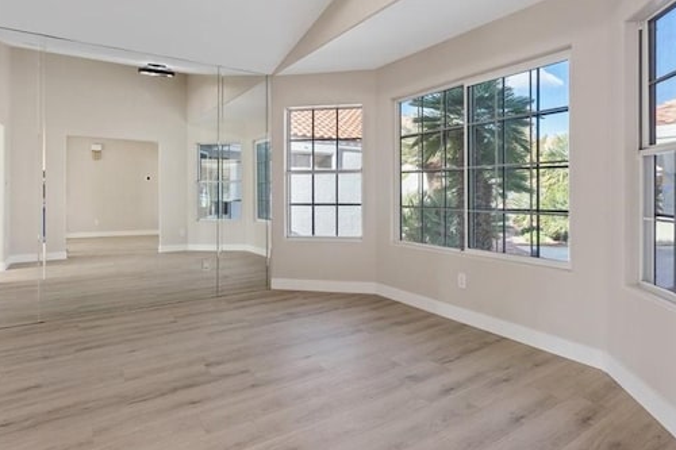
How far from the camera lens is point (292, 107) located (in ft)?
15.6

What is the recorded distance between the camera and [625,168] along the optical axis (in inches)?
95.6

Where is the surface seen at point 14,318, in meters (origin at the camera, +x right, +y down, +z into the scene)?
(-2.89, 0.82, 3.75)

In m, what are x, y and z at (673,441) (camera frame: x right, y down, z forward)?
(1.55, 0.99, 1.95)

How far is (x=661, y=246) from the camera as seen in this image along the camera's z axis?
2.30m

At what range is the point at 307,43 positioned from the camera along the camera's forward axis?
396 centimetres

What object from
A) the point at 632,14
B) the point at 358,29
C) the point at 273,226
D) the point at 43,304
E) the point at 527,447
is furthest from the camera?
the point at 273,226

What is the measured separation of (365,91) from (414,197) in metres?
1.34

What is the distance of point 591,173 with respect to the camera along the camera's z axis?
2.67m

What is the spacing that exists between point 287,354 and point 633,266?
7.48ft

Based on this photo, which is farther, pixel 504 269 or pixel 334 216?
pixel 334 216

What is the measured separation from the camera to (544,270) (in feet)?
9.88

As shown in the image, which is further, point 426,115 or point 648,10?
point 426,115

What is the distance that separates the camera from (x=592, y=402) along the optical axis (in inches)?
90.4

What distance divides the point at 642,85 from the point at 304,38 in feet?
9.51

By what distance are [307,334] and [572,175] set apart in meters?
2.31

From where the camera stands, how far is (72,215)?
423cm

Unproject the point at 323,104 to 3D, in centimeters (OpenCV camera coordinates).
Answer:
(-16, -139, 466)

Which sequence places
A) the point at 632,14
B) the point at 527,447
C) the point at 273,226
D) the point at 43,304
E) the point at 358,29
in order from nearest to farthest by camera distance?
1. the point at 527,447
2. the point at 632,14
3. the point at 358,29
4. the point at 43,304
5. the point at 273,226

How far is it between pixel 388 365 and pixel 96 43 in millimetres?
3885

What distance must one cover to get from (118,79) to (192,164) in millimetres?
1146

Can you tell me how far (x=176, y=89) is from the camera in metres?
4.54

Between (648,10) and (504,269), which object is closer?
(648,10)
